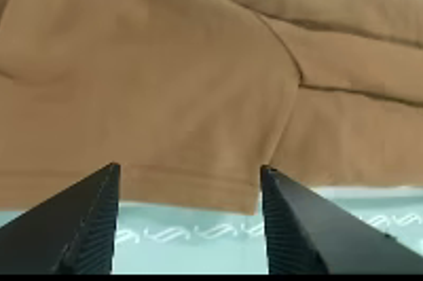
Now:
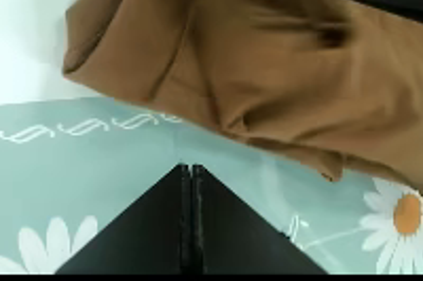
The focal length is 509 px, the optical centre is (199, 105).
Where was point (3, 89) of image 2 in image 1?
hidden
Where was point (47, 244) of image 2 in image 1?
out of view
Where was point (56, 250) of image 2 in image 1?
out of view
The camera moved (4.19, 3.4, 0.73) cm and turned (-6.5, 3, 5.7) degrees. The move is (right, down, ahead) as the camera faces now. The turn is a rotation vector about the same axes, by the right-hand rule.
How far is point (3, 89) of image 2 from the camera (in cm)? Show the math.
In image 1: hidden, so can't triangulate
Estimated depth ≈ 29.8 cm
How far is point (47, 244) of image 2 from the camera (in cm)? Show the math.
In image 1: out of view, so can't triangulate
Estimated depth ≈ 31.0 cm
